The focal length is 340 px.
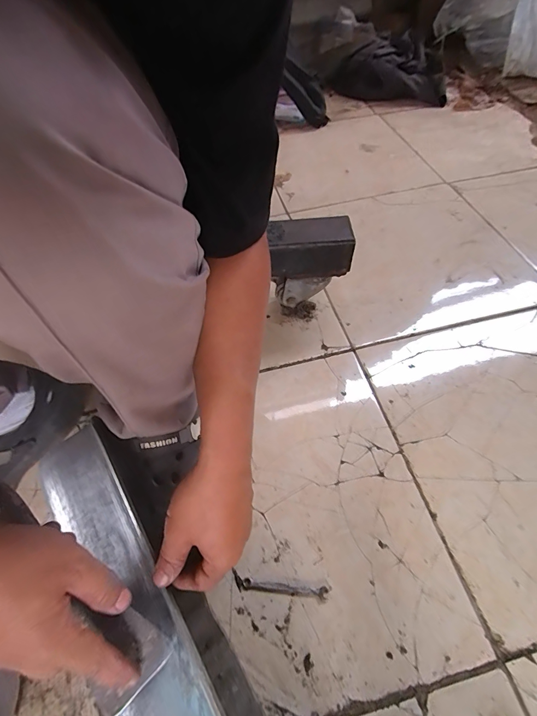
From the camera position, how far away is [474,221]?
740 mm

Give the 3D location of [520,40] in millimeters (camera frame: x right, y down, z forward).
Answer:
(748, -944, 1007)

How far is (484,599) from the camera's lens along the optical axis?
1.239ft

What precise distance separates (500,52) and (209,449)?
152.2cm

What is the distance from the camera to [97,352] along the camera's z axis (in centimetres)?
15.9

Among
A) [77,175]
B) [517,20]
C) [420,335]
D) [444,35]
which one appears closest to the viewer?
[77,175]

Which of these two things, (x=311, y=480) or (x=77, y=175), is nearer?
(x=77, y=175)

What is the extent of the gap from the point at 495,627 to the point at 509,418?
10.27 inches

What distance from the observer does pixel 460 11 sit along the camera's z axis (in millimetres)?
1115

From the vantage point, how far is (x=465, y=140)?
0.96 metres

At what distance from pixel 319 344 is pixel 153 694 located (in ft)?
1.51

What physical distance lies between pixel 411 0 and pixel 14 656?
1743mm

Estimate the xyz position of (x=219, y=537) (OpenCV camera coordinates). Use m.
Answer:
(-0.040, 0.146, 0.275)

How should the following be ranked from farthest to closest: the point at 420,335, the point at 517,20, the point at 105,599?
the point at 517,20 > the point at 420,335 > the point at 105,599

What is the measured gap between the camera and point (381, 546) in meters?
0.41

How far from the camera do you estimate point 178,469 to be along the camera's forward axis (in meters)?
0.40

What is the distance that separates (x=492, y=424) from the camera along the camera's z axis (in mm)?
490

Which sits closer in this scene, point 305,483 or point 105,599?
point 105,599

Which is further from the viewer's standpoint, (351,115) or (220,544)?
(351,115)

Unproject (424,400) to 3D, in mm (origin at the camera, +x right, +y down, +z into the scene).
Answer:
(235, 64, 510)

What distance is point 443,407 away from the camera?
504mm

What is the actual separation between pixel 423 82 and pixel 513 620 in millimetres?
1361

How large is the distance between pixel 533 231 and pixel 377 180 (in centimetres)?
36.5
